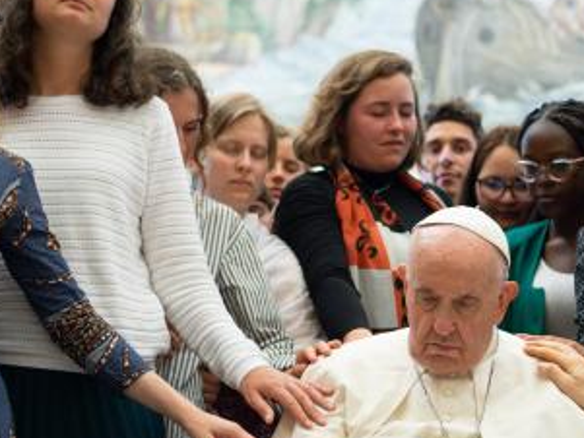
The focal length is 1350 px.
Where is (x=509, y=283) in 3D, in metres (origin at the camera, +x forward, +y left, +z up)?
(3.83, -0.62, -0.19)

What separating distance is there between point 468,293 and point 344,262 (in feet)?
3.40

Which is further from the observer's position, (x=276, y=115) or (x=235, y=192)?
(x=276, y=115)

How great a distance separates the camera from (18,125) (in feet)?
12.1

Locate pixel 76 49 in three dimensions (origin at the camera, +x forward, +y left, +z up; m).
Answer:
(3.78, 0.60, 0.47)

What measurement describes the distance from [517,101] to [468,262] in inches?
482

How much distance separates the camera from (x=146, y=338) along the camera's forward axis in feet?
11.7

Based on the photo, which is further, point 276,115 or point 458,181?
point 276,115

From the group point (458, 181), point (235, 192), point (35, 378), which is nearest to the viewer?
point (35, 378)

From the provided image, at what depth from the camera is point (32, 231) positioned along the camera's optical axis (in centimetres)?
335

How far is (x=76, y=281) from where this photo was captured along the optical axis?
3.46 metres

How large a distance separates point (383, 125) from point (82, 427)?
187cm

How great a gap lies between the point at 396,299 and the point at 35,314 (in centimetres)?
159

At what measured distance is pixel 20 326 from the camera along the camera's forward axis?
137 inches

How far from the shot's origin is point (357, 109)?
16.2 ft

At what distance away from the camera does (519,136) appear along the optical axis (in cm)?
556

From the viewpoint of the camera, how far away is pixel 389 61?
5003 mm

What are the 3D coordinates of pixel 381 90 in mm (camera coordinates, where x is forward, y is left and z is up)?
(4923, -327, 473)

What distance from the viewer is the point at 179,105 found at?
484cm

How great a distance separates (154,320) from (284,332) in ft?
3.02

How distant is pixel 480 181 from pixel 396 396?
6.42ft

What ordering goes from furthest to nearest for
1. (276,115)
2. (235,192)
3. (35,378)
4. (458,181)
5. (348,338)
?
(276,115), (458,181), (235,192), (348,338), (35,378)

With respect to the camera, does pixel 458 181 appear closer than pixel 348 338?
No
